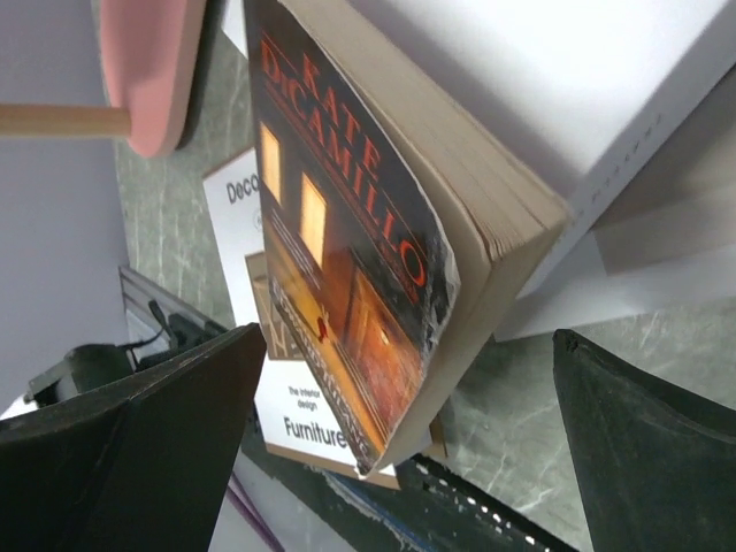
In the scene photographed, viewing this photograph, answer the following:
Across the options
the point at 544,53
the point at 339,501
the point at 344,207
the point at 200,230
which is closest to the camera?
the point at 544,53

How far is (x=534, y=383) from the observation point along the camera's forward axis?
24.6cm

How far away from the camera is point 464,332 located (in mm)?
133

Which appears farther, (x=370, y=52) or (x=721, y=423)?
(x=370, y=52)

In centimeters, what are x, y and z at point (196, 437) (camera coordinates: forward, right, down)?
(11.2, -3.7, 3.5)

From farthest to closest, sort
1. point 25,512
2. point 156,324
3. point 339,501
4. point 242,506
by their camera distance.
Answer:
1. point 156,324
2. point 242,506
3. point 339,501
4. point 25,512

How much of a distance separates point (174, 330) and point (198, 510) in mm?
517

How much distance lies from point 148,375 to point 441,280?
65 millimetres

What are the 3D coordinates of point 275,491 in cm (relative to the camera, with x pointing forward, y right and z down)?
(50.6, -9.0, 21.3)

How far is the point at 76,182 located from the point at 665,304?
2.427 feet

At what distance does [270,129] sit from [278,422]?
24.6cm

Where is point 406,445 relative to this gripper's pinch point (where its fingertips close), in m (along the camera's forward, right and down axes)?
(0.085, 0.008, 0.062)

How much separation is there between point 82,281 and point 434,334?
2.433ft

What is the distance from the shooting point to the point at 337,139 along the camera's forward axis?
0.474ft

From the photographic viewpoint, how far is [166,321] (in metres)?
0.636

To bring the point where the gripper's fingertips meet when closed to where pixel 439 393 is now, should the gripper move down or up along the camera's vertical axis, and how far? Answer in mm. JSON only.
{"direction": "down", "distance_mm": 25}

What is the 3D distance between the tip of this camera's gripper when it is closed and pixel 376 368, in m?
0.044

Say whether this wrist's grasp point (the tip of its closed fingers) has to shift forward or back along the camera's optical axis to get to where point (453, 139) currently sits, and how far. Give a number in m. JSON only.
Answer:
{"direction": "back", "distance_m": 0.033}

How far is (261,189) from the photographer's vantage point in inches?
9.29

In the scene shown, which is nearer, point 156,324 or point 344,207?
point 344,207

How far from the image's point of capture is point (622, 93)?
10.9 centimetres

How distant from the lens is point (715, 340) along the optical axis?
0.177m

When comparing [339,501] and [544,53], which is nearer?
[544,53]

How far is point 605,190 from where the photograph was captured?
141 mm

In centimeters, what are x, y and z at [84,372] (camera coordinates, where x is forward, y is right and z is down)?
(46.0, -24.4, 8.3)

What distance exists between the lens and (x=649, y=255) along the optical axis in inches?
5.87

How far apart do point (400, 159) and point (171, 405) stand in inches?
2.75
